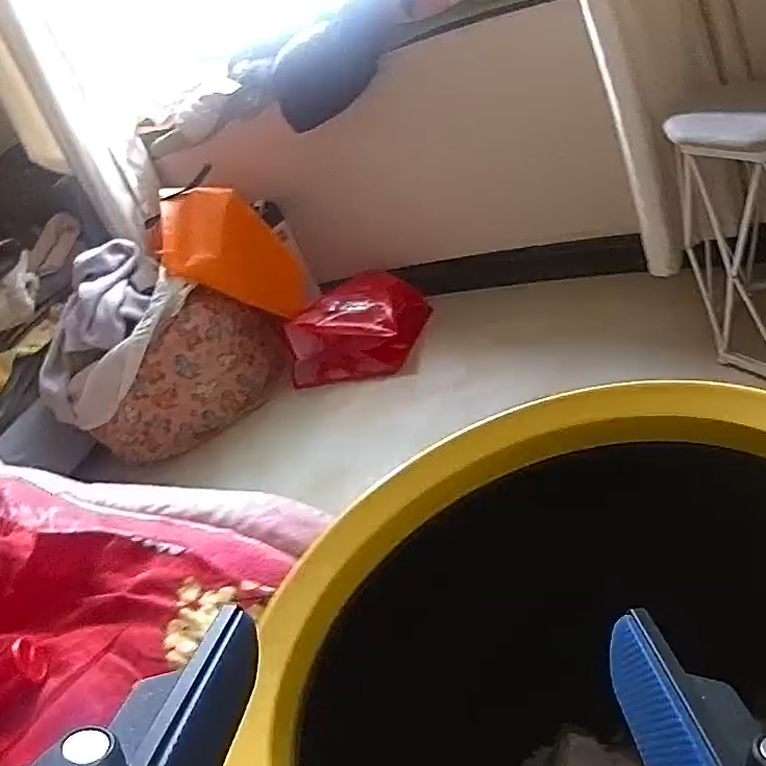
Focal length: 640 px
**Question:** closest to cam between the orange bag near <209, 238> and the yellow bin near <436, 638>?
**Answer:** yellow bin

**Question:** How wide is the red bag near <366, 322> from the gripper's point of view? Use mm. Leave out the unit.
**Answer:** 371

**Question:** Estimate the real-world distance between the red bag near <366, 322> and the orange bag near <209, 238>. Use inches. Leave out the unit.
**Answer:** 17.5

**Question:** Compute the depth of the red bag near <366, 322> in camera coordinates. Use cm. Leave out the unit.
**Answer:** 150.2

